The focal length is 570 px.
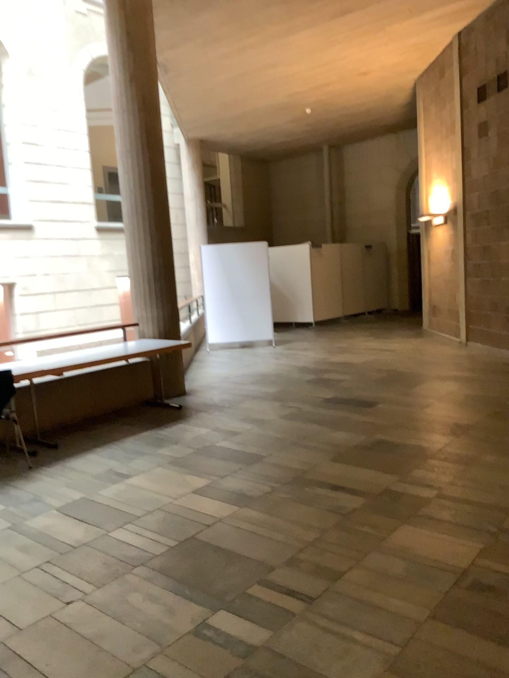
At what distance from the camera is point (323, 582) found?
8.50 feet

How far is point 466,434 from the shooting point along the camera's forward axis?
4.52 m

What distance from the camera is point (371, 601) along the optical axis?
7.96 ft

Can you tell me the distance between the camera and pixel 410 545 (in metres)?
2.86

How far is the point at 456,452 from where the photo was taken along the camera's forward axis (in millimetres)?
4152

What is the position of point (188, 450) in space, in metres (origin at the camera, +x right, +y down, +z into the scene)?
(-0.55, 0.93, 4.68)

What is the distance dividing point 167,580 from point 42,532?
1.02m

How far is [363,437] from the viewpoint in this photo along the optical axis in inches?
184

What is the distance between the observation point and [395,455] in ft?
13.8

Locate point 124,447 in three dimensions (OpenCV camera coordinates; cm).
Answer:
(-111, 94, 482)

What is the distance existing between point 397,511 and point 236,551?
3.24 ft

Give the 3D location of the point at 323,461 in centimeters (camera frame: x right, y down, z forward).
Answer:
(50, 92, 421)

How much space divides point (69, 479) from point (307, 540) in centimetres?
199

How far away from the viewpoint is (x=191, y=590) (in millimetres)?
2602

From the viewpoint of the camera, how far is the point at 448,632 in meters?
2.20

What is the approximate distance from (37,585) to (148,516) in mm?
806
